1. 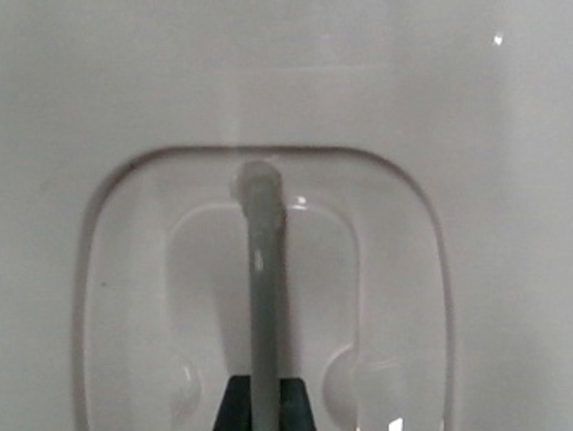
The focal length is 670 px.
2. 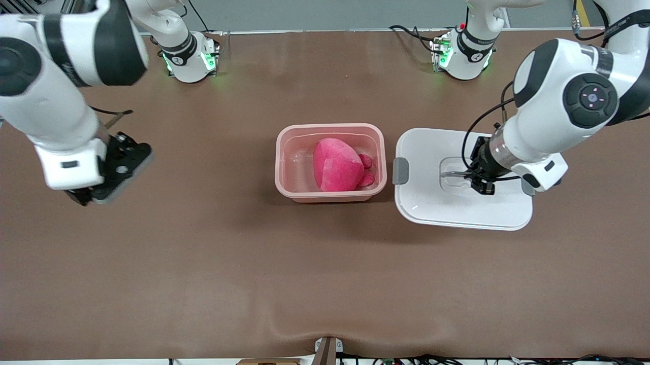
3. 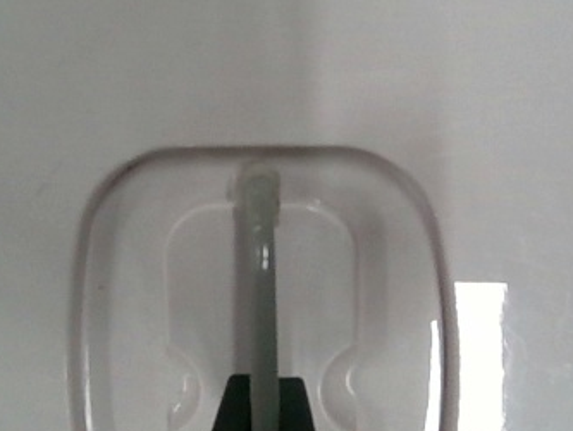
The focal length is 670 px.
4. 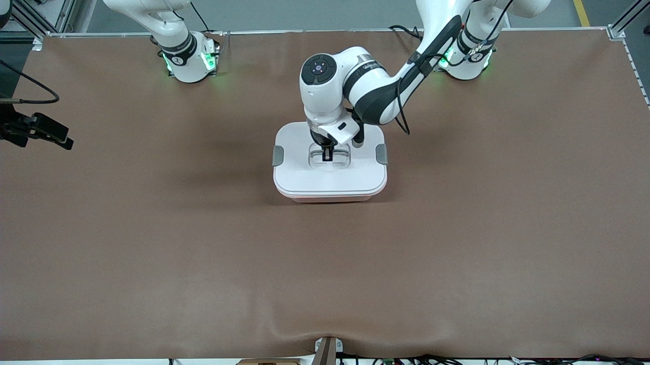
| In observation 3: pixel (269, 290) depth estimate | 0.16 m |
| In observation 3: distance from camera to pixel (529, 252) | 0.16 m |
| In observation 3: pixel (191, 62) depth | 0.16 m |
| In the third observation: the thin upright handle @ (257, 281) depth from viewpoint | 0.16 m |
